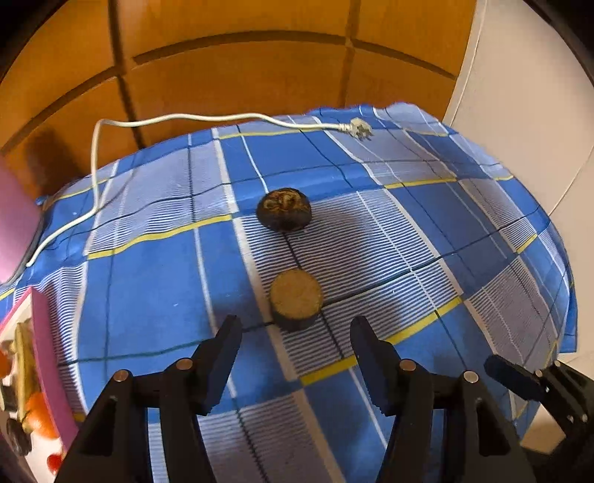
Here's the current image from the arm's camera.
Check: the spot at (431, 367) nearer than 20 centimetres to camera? Yes.
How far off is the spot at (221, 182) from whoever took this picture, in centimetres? Around 23 centimetres.
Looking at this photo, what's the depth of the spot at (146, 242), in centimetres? Around 18 centimetres.
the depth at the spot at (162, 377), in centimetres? Around 6 centimetres.
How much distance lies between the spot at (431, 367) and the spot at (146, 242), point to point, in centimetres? Around 27 centimetres.
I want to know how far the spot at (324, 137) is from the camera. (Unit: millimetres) Around 307 millimetres.
